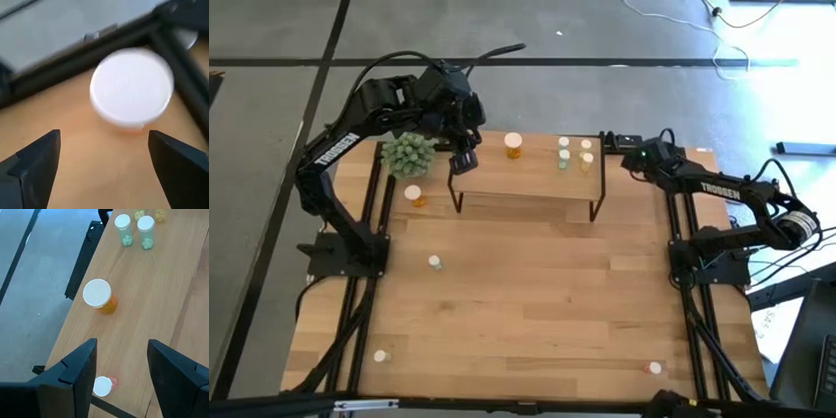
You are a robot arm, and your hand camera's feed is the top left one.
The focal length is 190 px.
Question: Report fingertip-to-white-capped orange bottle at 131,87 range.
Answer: 1.2 inches

